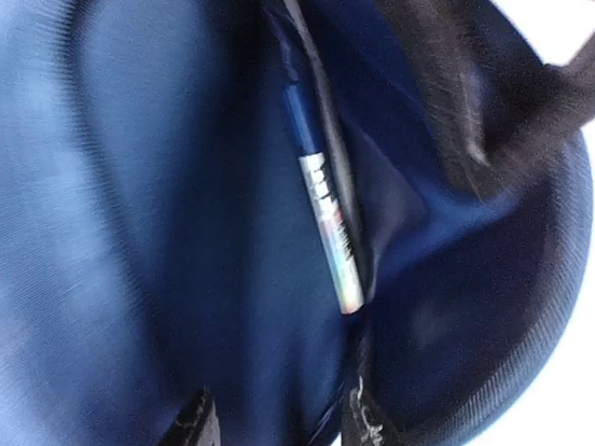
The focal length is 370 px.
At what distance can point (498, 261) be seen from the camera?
0.097m

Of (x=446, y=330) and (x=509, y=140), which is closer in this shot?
(x=509, y=140)

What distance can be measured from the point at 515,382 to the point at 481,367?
0.039ft

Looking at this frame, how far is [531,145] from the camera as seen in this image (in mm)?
69

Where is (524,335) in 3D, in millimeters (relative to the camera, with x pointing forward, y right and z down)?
(82, 60, 30)

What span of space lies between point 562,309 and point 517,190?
33mm

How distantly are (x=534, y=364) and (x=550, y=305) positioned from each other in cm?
1.6

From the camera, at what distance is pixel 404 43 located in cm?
7.0

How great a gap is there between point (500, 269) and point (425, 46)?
0.066 meters

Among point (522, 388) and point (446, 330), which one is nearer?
point (522, 388)

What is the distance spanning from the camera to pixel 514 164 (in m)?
0.076

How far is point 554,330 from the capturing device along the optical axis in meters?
0.077

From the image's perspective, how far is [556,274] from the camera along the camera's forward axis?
78 millimetres

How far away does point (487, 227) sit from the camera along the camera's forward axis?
0.101 metres

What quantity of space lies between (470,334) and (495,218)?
0.036m

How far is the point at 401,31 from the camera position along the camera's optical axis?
67 mm

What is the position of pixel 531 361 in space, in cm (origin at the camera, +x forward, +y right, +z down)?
(7.9, 6.2, 3.6)

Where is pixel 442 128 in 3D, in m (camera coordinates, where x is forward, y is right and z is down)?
(0.085, 0.036, -0.023)

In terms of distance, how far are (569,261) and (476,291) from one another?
33 mm

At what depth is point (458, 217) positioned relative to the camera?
11.1 cm
